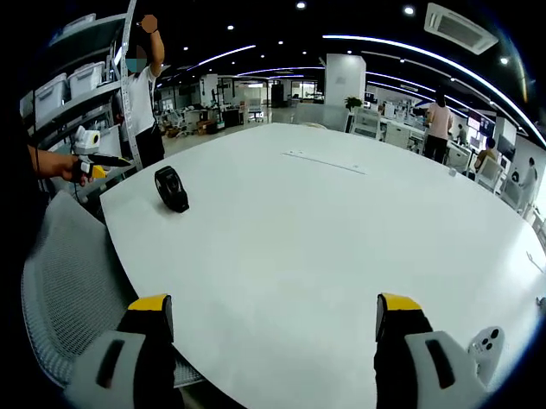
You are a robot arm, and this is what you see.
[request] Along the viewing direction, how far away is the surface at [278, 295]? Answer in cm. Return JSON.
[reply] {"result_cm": 20.6}
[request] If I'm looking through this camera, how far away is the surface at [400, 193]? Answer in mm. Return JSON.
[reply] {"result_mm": 408}
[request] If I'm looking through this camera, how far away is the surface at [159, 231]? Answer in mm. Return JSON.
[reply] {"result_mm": 302}
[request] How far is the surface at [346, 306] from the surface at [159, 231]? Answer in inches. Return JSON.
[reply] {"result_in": 13.4}
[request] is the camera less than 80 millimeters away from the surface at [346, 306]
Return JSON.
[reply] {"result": false}
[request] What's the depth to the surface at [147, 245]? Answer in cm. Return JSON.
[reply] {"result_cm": 27.1}
